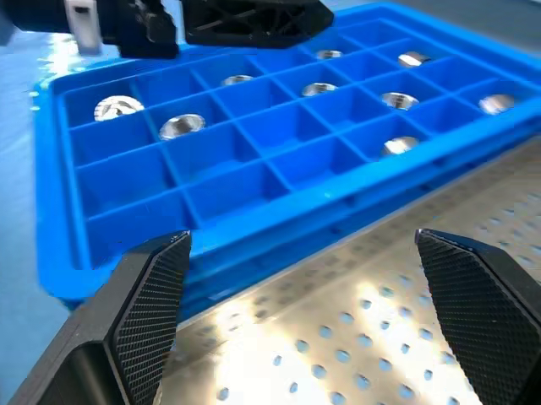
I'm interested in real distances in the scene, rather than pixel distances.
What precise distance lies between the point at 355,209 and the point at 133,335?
14.9 centimetres

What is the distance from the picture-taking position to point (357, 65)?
0.310m

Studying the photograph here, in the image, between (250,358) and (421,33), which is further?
(421,33)

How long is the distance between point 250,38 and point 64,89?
199 mm

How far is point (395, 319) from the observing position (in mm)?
175

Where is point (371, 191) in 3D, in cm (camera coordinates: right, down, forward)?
(6.0, -0.6, 19.0)

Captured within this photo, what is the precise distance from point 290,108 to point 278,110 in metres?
0.010

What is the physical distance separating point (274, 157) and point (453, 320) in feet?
0.500

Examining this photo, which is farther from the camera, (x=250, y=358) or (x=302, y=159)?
(x=302, y=159)

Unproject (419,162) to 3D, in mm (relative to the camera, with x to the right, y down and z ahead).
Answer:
(87, -23, 187)

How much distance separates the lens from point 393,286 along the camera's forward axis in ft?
0.612

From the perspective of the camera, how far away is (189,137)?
23.6 cm

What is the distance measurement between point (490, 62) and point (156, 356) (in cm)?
31.8

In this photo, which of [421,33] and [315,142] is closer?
[315,142]

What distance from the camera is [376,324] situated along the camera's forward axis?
17.4cm

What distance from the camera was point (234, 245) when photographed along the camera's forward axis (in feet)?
0.530

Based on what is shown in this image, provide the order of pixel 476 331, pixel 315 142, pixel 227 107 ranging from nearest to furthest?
pixel 476 331, pixel 315 142, pixel 227 107

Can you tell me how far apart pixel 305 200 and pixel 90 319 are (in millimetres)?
121

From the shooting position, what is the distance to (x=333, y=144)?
23.5cm

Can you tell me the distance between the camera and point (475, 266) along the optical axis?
76 millimetres

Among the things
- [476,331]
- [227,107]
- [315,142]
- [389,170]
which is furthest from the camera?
[227,107]

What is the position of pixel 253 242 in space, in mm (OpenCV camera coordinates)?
(-6, 20, 166)

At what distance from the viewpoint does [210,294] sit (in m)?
0.179
